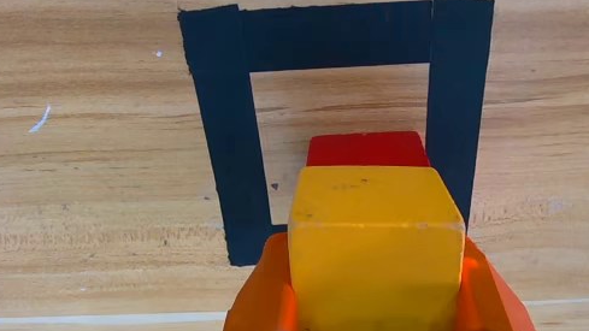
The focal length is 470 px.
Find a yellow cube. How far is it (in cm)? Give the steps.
Position in the image: (376, 231)
Edge pixels: (290, 263), (461, 263)
Size in pixels = 461 - 290 = 171 px
Actual size ≈ 4.2 cm
Depth = focal length × actual size / size in pixels = 470 × 4.2 / 171 = 11.5 cm
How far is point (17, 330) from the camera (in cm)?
22.8
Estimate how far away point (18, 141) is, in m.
0.176
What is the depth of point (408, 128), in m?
0.175
